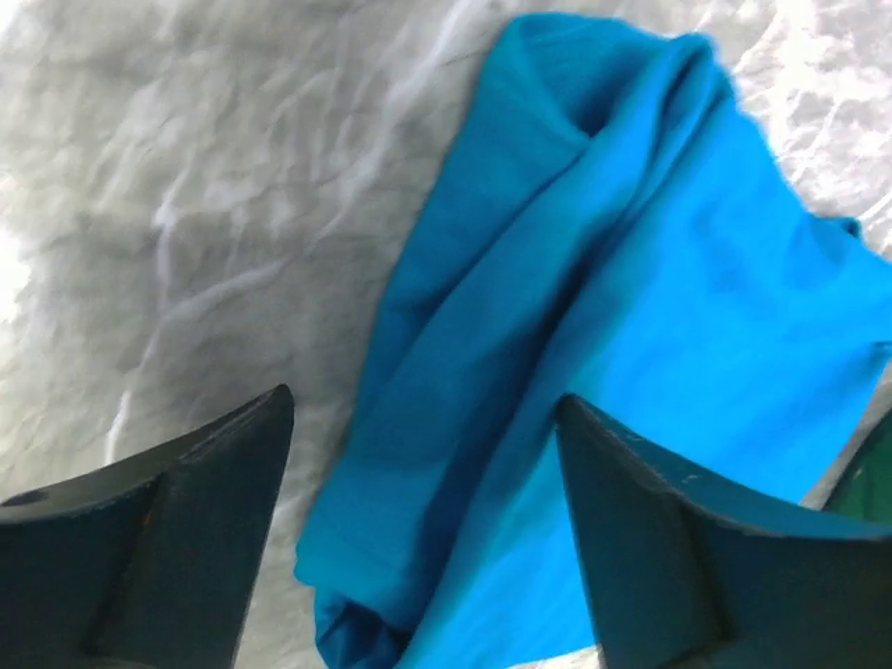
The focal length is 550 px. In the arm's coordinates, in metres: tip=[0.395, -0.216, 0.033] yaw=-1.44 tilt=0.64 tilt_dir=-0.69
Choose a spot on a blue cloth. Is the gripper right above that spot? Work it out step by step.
Blue cloth: pixel (615, 250)
Spot straight below the gripper: (422, 402)
Gap right in the picture ≈ 0.049 m
Gap up in the picture ≈ 0.040 m
Picture right, in the arm's axes = (cos(yaw), sin(yaw)) = (cos(-1.44), sin(-1.44)) = (0.130, -0.991)
Picture up, in the arm's axes = (-sin(yaw), cos(yaw)) = (0.991, 0.130)
Move = gap right * picture right + gap up * picture up = 0.049 * (0.130, -0.991) + 0.040 * (0.991, 0.130) = (0.046, -0.043) m
Target = tip + move = (0.395, -0.216) + (0.046, -0.043) = (0.441, -0.259) m
Length of the move = sqrt(0.046^2 + (-0.043)^2) = 0.063 m
Lined up (within 0.02 m)? 0.063 >= 0.02, so no
